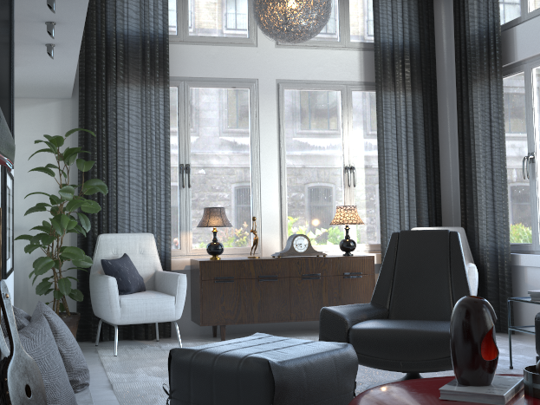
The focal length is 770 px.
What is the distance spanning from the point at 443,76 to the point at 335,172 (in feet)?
4.37

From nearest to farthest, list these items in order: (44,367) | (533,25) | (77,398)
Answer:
(44,367) → (77,398) → (533,25)

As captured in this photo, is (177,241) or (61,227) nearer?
(61,227)

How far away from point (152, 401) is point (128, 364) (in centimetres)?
108

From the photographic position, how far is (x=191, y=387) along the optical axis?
3.01m

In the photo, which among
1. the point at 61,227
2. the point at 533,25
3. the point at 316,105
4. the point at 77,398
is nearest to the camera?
the point at 77,398

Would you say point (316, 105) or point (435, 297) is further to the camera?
point (316, 105)

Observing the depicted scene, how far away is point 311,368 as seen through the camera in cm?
294

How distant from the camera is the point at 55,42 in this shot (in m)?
4.15

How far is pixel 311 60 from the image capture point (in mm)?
6535

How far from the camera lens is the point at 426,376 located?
4.39 meters

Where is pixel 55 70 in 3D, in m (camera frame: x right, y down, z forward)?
(-1.39, -0.85, 4.88)

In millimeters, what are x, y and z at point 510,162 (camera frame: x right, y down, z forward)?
(1902, -320, 6212)

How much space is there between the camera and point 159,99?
19.9 feet

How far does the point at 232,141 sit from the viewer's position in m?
6.34

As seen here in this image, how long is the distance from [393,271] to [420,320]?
393 millimetres

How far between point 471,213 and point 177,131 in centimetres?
252

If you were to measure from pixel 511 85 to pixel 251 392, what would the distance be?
420cm

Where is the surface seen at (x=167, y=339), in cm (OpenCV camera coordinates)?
(-79, 106, 594)

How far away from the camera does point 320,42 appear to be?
6.56m

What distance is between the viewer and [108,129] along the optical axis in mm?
5945

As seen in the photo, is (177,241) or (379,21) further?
(379,21)

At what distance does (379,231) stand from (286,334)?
48.9 inches
